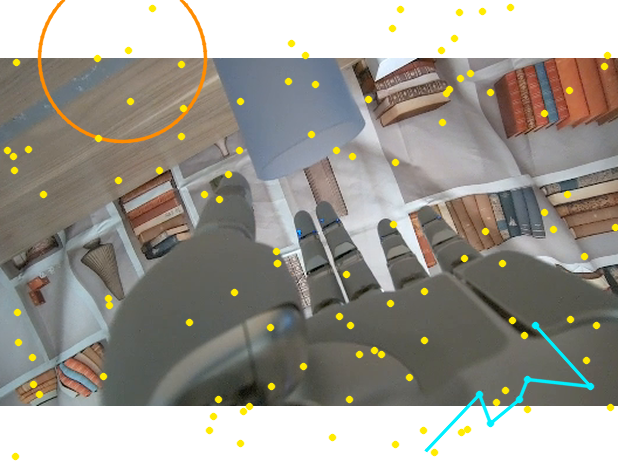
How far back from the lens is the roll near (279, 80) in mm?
The distance from the camera to the roll near (279, 80) is 157mm.
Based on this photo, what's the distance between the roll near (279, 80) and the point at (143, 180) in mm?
The 3D distance between the roll near (279, 80) and the point at (143, 180) comes to 495mm.
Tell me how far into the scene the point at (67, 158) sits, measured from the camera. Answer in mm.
The depth at the point at (67, 158) is 370mm.
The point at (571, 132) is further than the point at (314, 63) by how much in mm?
The front-to-back separation from the point at (314, 63) back to the point at (571, 132) is 256mm.
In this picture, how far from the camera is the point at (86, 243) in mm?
The point at (86, 243) is at a depth of 606mm.
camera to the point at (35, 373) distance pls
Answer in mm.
Measured from the camera, the point at (35, 373) is 684mm away.
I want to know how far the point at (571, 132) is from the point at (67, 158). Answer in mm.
distance from the point at (571, 132) to the point at (67, 158) is roughly 778mm
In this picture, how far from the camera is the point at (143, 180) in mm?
From the look of it, the point at (143, 180) is 541mm from the camera.
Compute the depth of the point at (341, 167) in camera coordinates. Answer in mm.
The distance from the camera to the point at (341, 167) is 489mm.
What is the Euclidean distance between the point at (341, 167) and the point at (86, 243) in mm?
The straight-line distance between the point at (341, 167) and the point at (86, 243) is 578mm.
